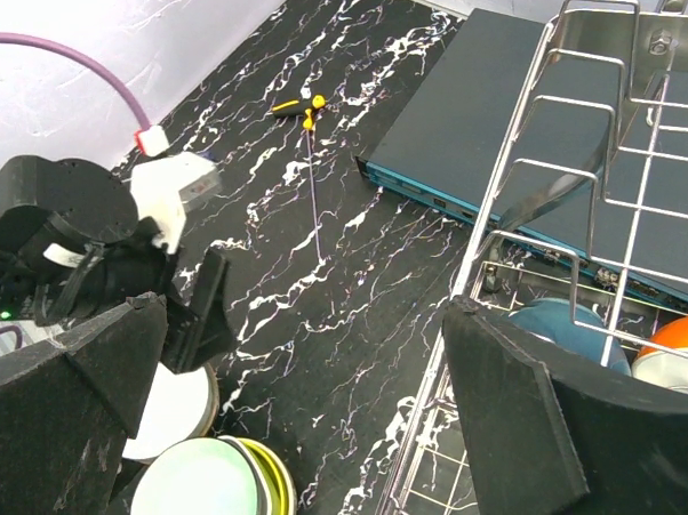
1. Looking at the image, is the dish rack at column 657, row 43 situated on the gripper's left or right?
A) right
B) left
A
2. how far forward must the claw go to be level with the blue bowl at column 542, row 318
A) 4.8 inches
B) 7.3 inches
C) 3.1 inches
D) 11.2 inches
A
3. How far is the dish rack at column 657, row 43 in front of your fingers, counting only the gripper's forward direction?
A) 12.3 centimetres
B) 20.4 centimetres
A
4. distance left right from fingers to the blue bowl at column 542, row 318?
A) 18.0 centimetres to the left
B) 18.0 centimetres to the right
B
